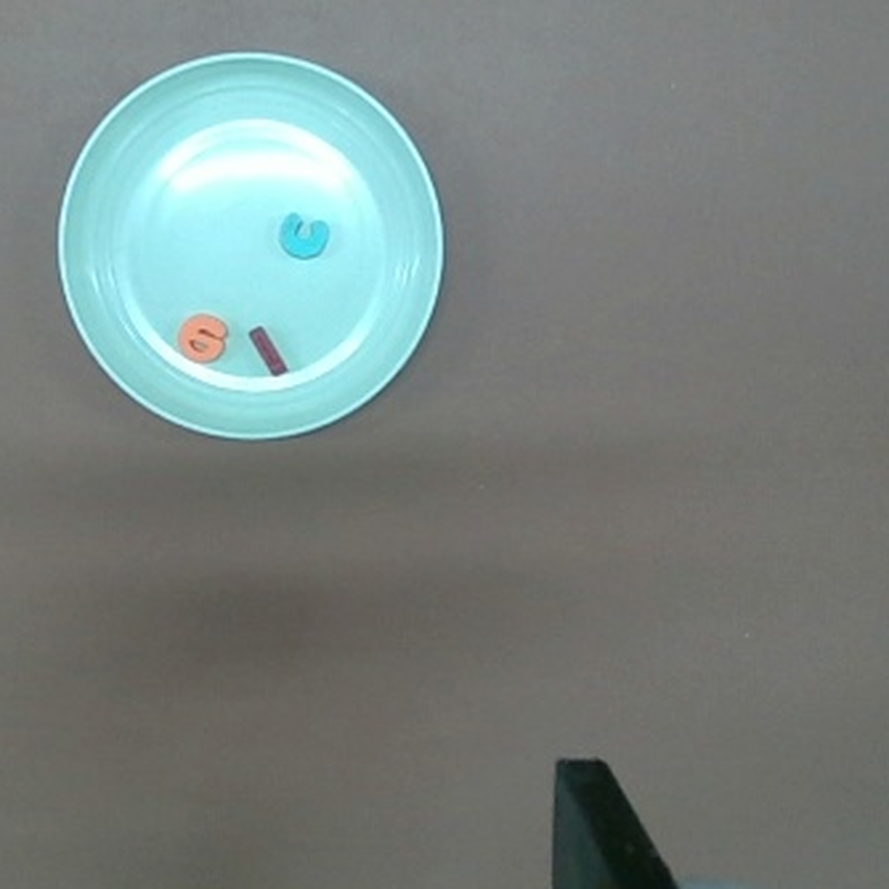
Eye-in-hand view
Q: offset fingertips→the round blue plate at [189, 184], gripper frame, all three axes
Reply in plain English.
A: The round blue plate at [189, 184] is 2.3 in left, 5.5 in up and 15.4 in forward.
